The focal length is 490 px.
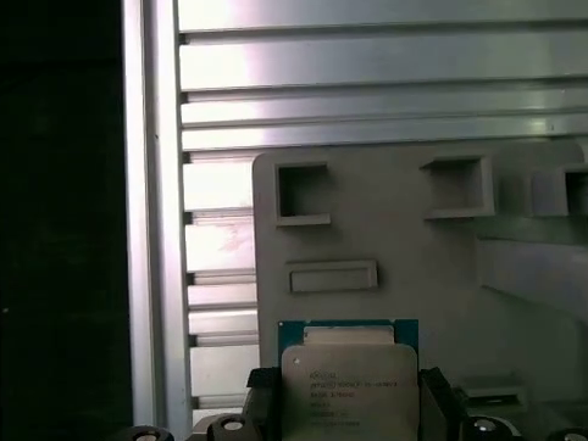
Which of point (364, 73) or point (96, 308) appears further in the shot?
point (96, 308)

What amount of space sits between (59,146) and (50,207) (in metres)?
0.147

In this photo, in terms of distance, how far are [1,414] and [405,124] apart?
124.8 centimetres

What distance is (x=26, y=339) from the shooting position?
1171 mm

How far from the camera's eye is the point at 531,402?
0.307m

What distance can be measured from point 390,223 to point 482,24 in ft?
0.492

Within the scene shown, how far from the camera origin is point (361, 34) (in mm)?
318

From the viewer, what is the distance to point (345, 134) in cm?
31.8

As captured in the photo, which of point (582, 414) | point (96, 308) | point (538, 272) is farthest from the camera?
point (96, 308)

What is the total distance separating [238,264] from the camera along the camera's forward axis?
0.320m

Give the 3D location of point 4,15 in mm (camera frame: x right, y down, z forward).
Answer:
(-697, -495, 1167)

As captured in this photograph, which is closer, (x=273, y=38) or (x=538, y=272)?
(x=538, y=272)

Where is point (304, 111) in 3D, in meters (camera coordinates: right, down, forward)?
(0.007, -0.073, 0.319)

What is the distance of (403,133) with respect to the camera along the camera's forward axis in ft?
1.039

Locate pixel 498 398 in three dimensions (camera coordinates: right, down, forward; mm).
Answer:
(122, 107, 286)

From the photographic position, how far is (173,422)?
320 mm

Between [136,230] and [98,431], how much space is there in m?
1.034

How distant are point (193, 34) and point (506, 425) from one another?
296mm

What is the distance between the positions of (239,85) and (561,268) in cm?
22.2

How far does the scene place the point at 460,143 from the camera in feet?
1.034

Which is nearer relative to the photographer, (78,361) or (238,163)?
(238,163)

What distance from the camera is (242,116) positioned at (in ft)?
1.052

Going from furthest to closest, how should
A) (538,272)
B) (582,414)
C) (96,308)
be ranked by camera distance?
(96,308), (582,414), (538,272)
